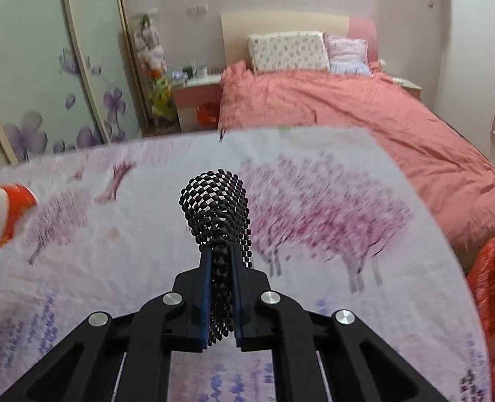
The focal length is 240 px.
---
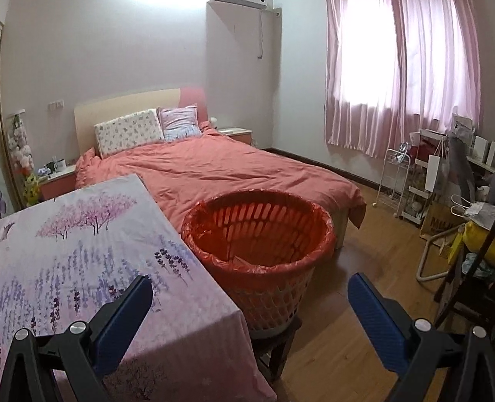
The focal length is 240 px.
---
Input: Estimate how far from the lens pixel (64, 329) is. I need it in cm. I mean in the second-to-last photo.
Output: Somewhere near 15.2 centimeters.
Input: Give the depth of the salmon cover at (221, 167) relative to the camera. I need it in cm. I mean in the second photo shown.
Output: About 151.1 centimeters.
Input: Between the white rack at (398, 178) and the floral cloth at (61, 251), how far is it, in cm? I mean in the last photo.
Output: That's roughly 252.1 centimeters.
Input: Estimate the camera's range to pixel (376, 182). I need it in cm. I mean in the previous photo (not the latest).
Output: I'd say 29.3 centimeters.
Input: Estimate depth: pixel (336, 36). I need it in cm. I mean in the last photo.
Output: The camera is 206.6 centimeters from pixel (336, 36).
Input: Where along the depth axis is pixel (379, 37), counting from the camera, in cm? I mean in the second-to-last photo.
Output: That's 176.3 centimeters.
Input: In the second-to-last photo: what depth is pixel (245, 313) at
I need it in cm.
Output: The depth is 7.3 centimeters.
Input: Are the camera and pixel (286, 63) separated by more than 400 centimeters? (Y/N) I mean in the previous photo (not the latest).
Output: N.
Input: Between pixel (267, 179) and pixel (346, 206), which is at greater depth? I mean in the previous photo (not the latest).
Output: Pixel (267, 179) is the more distant one.
